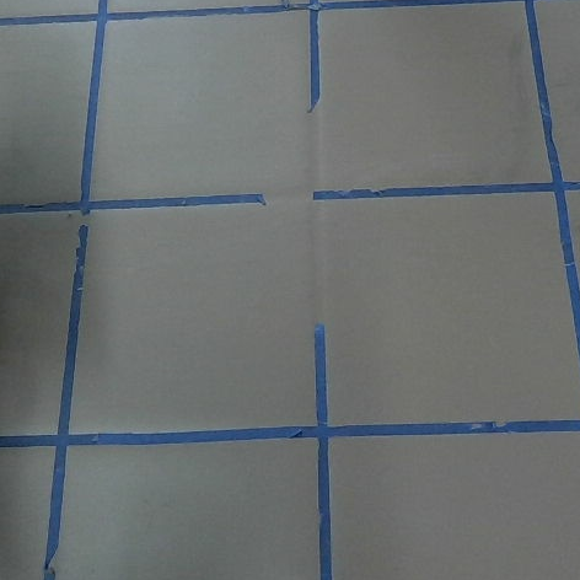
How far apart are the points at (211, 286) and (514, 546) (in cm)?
36.3
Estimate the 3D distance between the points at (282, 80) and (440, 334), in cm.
32.9
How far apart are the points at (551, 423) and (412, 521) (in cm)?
15.4
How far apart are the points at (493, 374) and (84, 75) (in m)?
0.542
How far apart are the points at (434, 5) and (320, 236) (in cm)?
31.3
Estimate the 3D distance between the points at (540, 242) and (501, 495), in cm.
24.6
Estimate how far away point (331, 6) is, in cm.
98.3
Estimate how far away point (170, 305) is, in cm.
84.3
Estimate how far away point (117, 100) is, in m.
0.947
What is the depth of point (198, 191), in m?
0.895
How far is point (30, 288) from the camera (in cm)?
86.3
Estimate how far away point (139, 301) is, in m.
0.844
